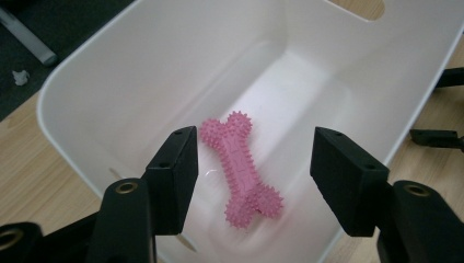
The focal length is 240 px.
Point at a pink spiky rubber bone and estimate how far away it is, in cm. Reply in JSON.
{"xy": [241, 167], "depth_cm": 23.4}
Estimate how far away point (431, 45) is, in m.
0.18
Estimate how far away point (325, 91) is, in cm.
29.4
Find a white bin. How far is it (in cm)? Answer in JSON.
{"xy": [136, 77], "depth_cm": 20.3}
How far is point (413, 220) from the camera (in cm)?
5.5
